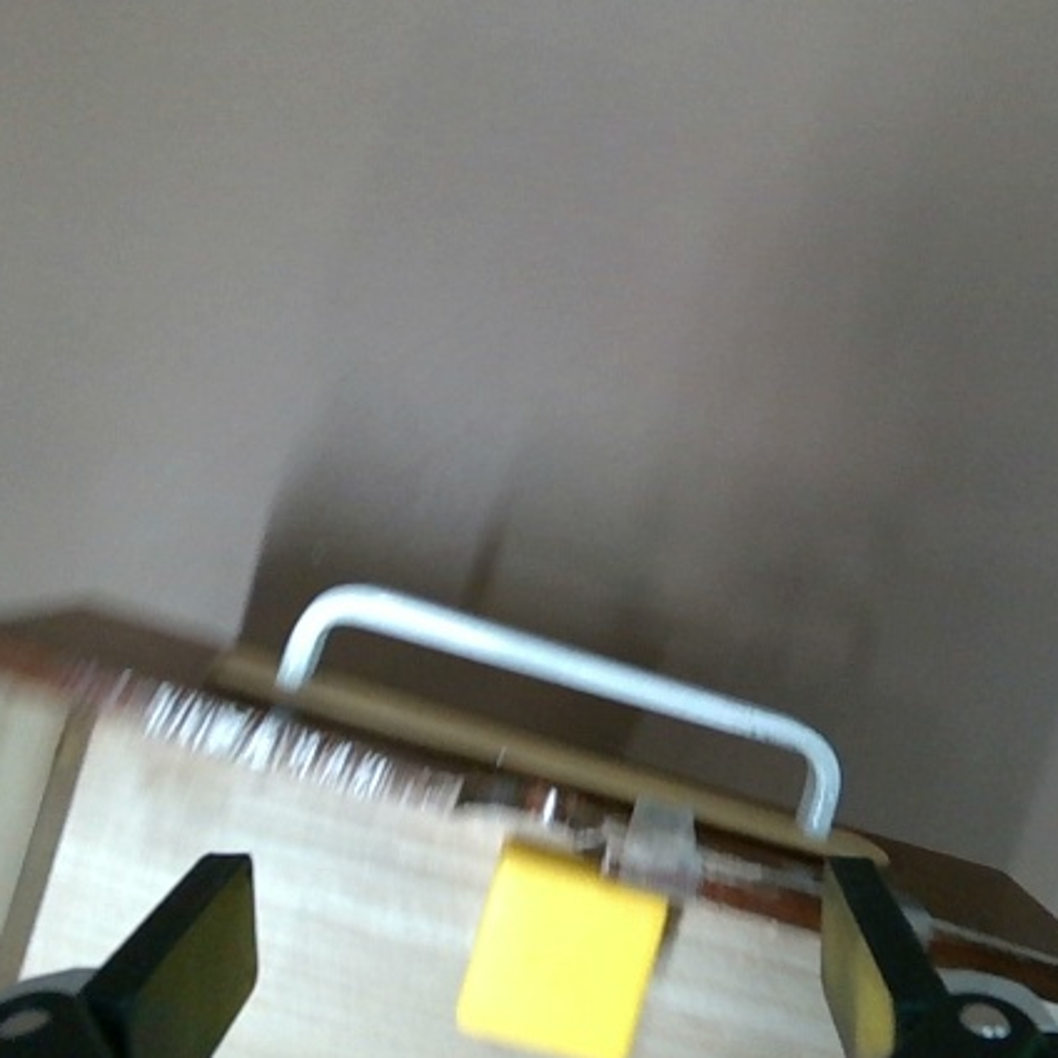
Question: What's the yellow block at <570, 939>'s width? Tell me briefly.
Answer: The yellow block at <570, 939>: about 5.2 centimetres.

Question: Quick check: how far is the handle at <353, 605> from the yellow block at <570, 939>? Answer in a sentence.
Answer: It comes to 11.9 centimetres.

Question: camera to the yellow block at <570, 939> distance pls
Tell me briefly.
Answer: About 28.3 centimetres from the camera.

